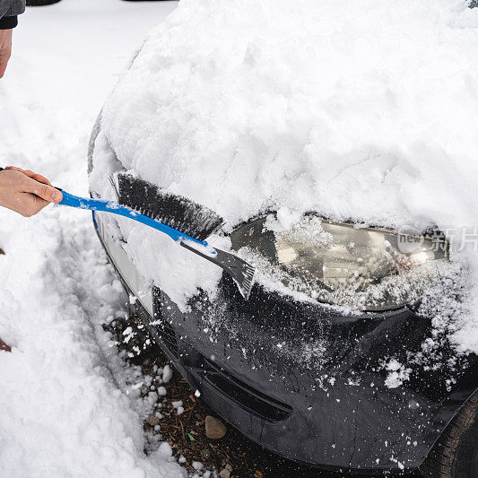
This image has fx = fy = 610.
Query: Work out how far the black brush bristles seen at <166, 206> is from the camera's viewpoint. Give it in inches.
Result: 49.7 in
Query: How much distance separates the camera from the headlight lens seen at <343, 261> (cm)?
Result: 114.7 cm
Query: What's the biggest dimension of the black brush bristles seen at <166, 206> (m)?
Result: 0.240 m
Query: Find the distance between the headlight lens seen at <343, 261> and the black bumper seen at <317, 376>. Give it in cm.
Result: 22.5 cm
